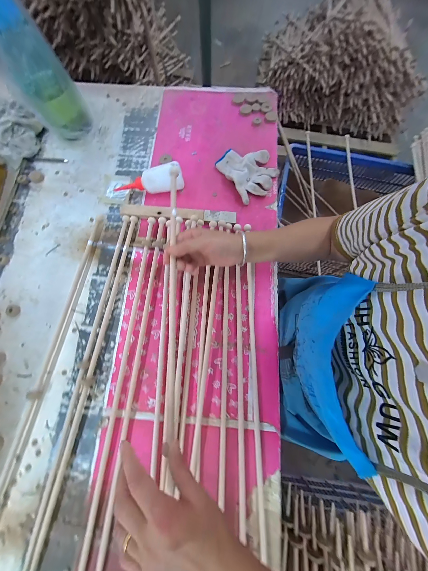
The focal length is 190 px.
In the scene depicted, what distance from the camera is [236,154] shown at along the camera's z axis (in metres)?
0.524

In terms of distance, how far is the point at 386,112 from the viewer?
1.079m

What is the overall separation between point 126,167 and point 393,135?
165.8 cm

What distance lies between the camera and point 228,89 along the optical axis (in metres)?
0.583

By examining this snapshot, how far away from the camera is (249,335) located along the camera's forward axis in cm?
42.5

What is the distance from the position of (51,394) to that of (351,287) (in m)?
0.581

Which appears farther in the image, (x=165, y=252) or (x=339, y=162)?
(x=339, y=162)

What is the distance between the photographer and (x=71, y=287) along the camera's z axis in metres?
0.462

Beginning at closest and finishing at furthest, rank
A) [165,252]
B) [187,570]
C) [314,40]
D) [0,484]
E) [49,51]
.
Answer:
[187,570] < [165,252] < [0,484] < [49,51] < [314,40]

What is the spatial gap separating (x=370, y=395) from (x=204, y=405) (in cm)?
29.0

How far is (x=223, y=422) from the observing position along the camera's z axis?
385 millimetres

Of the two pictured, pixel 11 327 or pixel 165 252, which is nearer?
pixel 165 252

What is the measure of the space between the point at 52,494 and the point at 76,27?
4.921 ft

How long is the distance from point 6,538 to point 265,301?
2.100ft

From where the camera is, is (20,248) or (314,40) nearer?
(20,248)

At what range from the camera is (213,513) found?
21.2cm

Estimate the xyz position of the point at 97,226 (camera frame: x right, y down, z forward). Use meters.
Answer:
(-0.298, -0.152, 0.495)

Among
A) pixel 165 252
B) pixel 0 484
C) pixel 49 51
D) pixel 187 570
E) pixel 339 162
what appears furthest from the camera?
pixel 339 162

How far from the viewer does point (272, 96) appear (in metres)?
0.582

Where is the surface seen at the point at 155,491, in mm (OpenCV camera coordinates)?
(-64, 228, 214)

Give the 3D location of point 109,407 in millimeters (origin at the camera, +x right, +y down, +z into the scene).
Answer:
(-212, 248, 394)

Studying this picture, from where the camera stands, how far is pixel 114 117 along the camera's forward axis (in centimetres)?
59.0

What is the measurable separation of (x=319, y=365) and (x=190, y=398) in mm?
278
